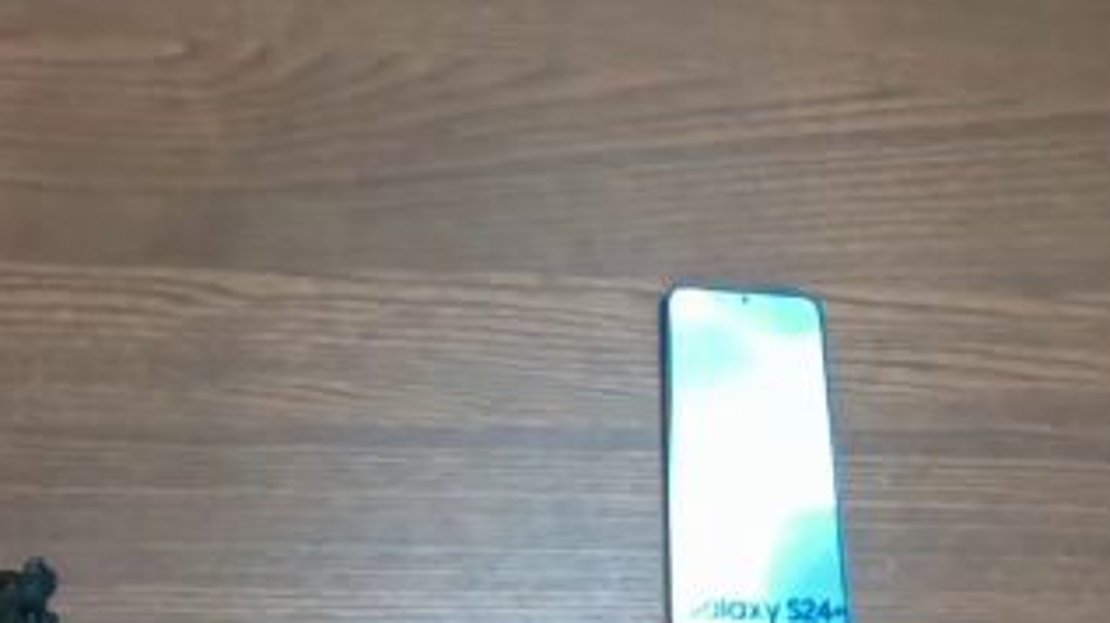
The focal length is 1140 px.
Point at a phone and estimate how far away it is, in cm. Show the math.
Position in the image: (754, 519)
Edges: (666, 469), (834, 464)
Apparent span = sqrt((834 - 666)^2 + (469 - 464)^2) = 168 px
Real span: about 7.6 cm
Distance = focal length * real span / apparent span = 1140 * 7.6 / 168 = 51.6 cm
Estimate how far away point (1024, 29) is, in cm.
65.4
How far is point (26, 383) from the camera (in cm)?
45.9
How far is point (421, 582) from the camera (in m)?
0.452
